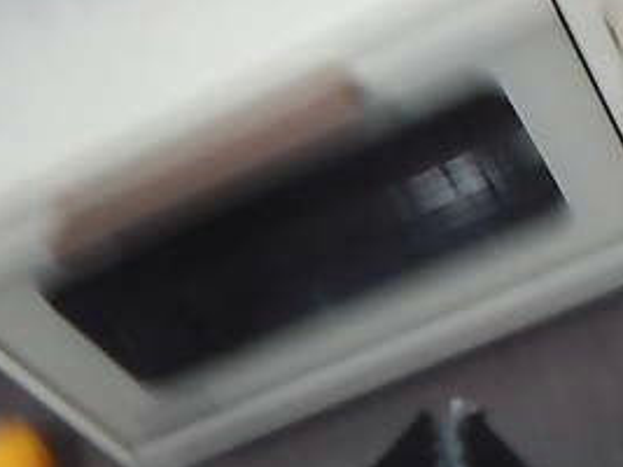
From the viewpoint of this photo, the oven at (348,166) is forty-three centimetres away.
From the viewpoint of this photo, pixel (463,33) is thirty-nine centimetres away.
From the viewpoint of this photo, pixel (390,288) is forty-eight centimetres away.
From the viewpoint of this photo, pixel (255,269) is forty-seven centimetres away.
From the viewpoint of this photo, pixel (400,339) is fifty centimetres away.
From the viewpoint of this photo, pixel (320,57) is thirty-nine centimetres away.
